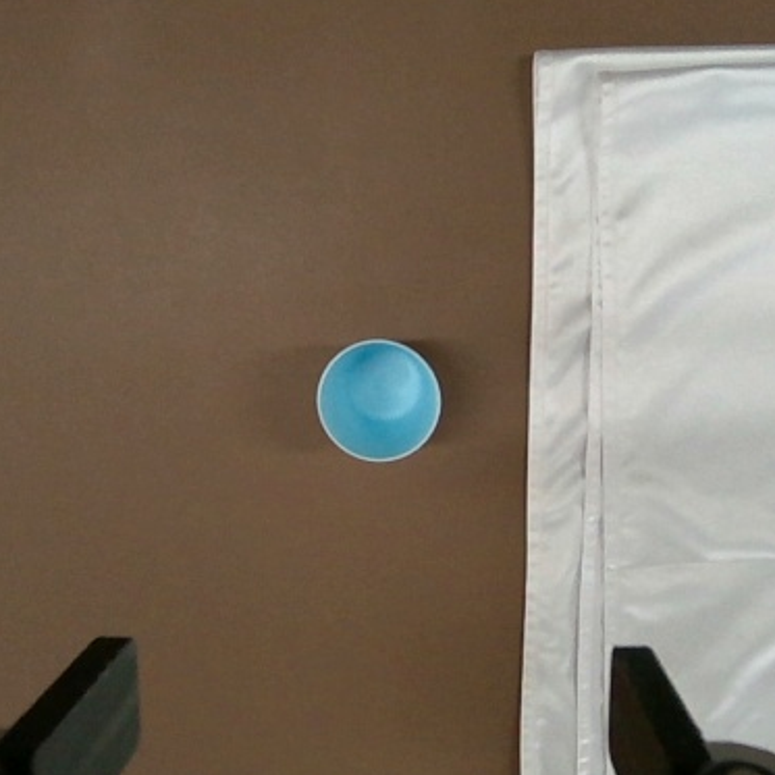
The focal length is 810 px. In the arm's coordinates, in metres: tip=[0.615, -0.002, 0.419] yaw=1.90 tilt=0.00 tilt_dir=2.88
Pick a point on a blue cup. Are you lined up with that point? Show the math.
Blue cup: pixel (381, 399)
Going straight down, the gripper lands at: (411, 419)
Error right in the picture ≈ -0.021 m
Error up in the picture ≈ 0.012 m
Picture right, in the arm's axes = (cos(yaw), sin(yaw)) = (cos(1.90), sin(1.90)) = (-0.323, 0.946)
Picture up, in the arm's axes = (-sin(yaw), cos(yaw)) = (-0.946, -0.323)
Move = error right × picture right + error up × picture up = -0.021 × (-0.323, 0.946) + 0.012 × (-0.946, -0.323) = (-0.005, -0.024) m
New position = tip + move = (0.615, -0.002) + (-0.005, -0.024) = (0.610, -0.026) m
Length of the move = √((-0.005)² + (-0.024)²) = 0.025 m
Lined up (within 0.02 m)? 0.025 ≥ 0.02, so no
